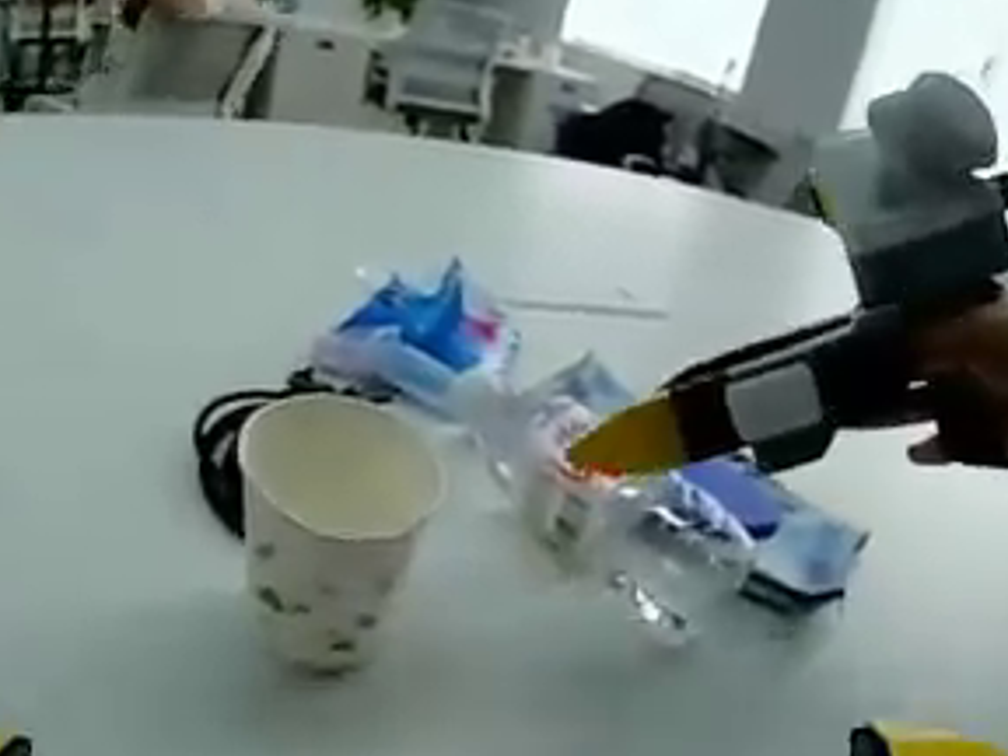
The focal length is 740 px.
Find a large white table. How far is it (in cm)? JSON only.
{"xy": [33, 267], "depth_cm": 48.2}
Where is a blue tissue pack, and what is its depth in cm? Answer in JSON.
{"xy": [418, 330], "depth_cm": 44.2}
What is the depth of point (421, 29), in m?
2.96
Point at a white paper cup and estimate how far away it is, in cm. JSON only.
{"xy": [341, 537], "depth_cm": 21.2}
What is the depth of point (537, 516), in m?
0.35
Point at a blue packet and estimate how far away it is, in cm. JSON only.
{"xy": [778, 540], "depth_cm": 37.7}
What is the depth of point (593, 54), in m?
3.85
